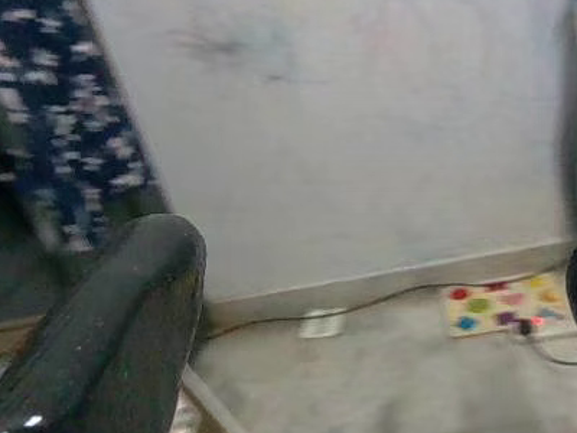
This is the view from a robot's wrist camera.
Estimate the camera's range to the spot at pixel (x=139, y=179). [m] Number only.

1.138

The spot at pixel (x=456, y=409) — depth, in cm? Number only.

108.9

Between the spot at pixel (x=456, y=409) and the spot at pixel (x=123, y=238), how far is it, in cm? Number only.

111.6

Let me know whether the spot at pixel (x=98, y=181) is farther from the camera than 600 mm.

yes

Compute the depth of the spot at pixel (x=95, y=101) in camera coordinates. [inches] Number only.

42.6

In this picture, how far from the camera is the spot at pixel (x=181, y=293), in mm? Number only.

89

